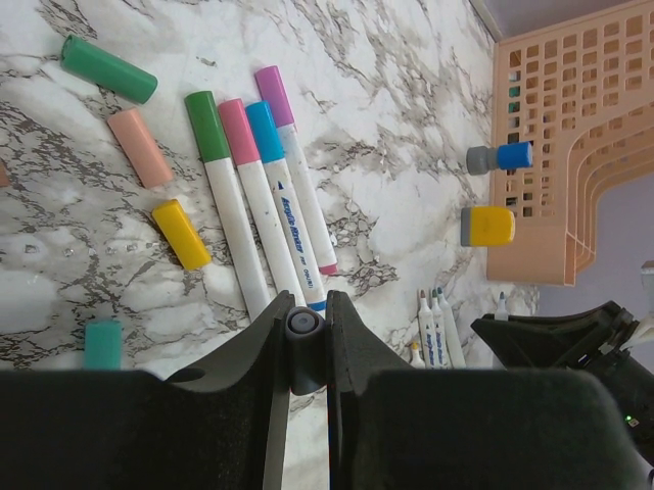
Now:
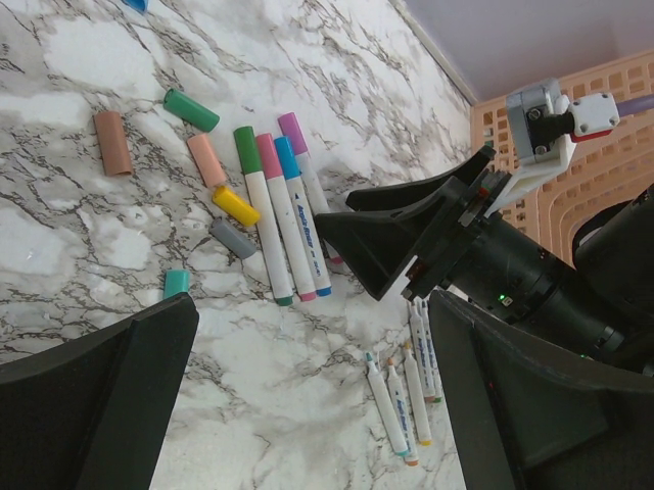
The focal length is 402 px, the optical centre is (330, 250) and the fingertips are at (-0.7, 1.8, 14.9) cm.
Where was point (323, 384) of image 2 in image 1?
[316, 414]
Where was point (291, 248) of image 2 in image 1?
[273, 257]
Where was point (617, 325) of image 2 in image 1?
out of view
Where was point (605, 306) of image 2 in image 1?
out of view
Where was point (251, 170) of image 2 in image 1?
[213, 157]
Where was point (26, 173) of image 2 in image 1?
out of view
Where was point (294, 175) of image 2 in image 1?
[276, 156]
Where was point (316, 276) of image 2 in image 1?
[307, 288]
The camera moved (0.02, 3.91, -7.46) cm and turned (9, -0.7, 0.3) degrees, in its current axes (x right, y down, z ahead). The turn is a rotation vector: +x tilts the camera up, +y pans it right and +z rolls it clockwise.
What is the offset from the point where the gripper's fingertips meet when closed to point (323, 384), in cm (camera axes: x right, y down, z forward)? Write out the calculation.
Match in image 1: (316, 414)
Lens distortion: small
Without the rotation = (316, 414) rotated by (-9, 0.7, -0.3) degrees = (321, 493)
Parallax in y = 493 - 384 = 109 px
Pixels from centre = 493 - 250 = 243 px
Depth = (focal length * move down - pixels from centre * move ahead) / parallax = (402 * 3.91 - 243 * (-7.46)) / 109 = (1571.82 - (-1812.78)) / 109 = 3384.6 / 109 = 31.1 cm
Right of the camera = (x - centre x) * depth / focal length = (323 - 330) * 31.1 / 402 = -0.5 cm
Down from the camera = (y - centre y) * depth / focal length = (384 - 250) * 31.1 / 402 = 10.4 cm
Offset = (right, down, depth) - fingertips = (-0.5, 10.4, 31.1) - (-0.7, 1.8, 14.9) = (0.2, 8.6, 16.2) cm
Between the fingers? no
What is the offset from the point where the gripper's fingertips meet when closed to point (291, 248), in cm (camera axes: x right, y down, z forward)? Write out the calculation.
Match in image 1: (273, 257)
Lens distortion: small
Without the rotation = (273, 257) rotated by (-9, 0.7, -0.3) degrees = (277, 321)
Parallax in y = 321 - 248 = 73 px
Pixels from centre = 321 - 250 = 71 px
Depth = (focal length * move down - pixels from centre * move ahead) / parallax = (402 * 3.91 - 71 * (-7.46)) / 73 = (1571.82 - (-529.66)) / 73 = 2101.48 / 73 = 28.8 cm
Right of the camera = (x - centre x) * depth / focal length = (291 - 330) * 28.8 / 402 = -2.8 cm
Down from the camera = (y - centre y) * depth / focal length = (248 - 250) * 28.8 / 402 = -0.1 cm
Offset = (right, down, depth) - fingertips = (-2.8, -0.1, 28.8) - (-0.7, 1.8, 14.9) = (-2.1, -1.9, 13.9) cm
Between the fingers? no
